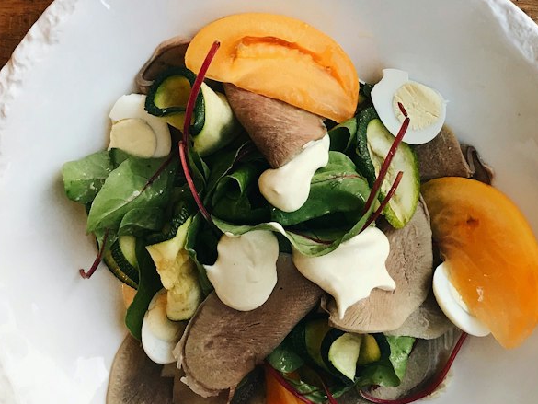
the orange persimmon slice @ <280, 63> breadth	33 mm
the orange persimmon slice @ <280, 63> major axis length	68 mm
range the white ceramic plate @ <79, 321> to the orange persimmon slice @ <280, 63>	137 mm
